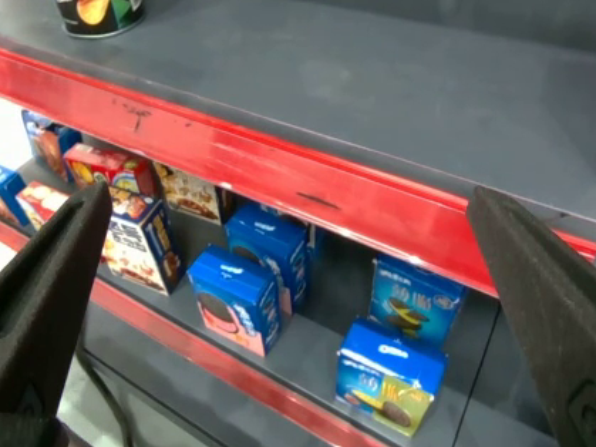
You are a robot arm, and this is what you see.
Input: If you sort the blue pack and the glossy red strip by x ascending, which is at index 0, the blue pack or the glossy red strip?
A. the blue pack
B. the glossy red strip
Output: B
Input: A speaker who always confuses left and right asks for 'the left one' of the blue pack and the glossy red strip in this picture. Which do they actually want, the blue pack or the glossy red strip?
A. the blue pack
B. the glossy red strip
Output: A
